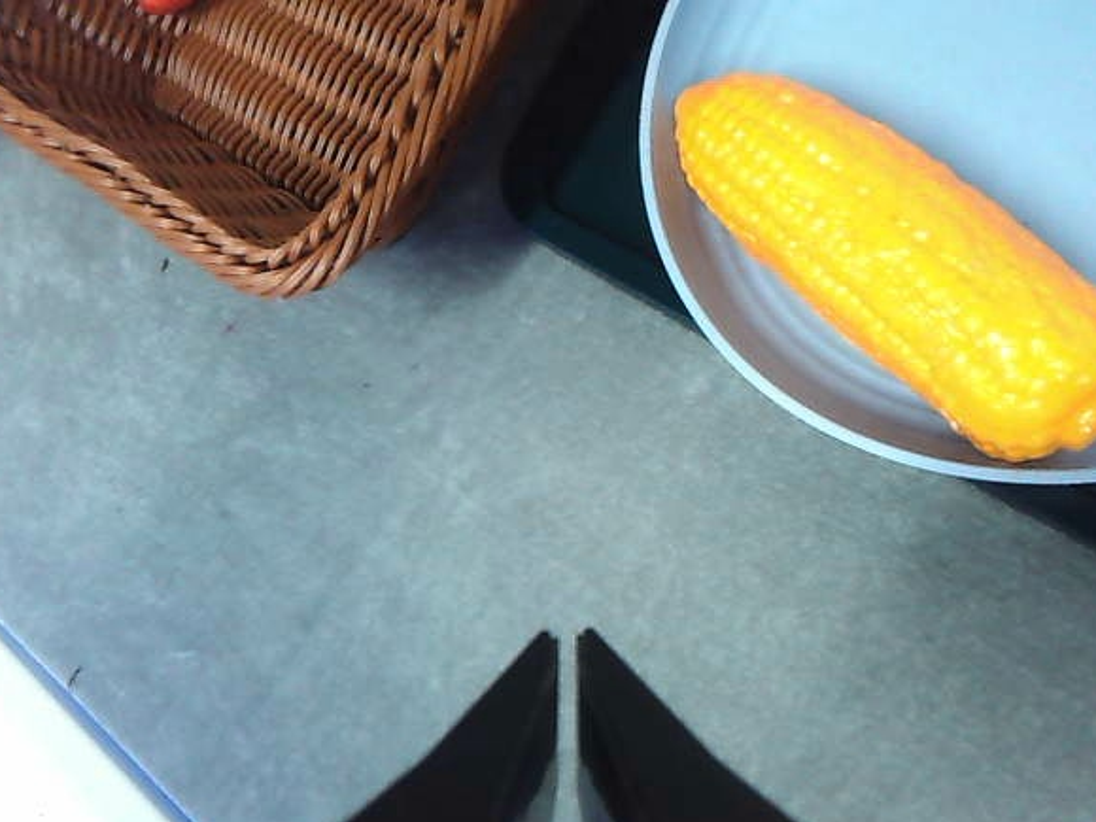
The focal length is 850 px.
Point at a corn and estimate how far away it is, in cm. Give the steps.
Pixel: (915, 263)
Opposite edges: (839, 328), (963, 181)
Apparent size = sqrt((963 - 839)**2 + (328 - 181)**2) = 192 px
Physical size ~ 4.5 cm
Distance = focal length * physical size / apparent size = 850 * 4.5 / 192 = 19.9 cm
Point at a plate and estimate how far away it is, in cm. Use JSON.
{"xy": [1025, 93], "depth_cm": 23.5}
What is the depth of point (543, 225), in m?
0.279
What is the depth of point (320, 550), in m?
0.292
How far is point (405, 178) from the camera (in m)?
0.239
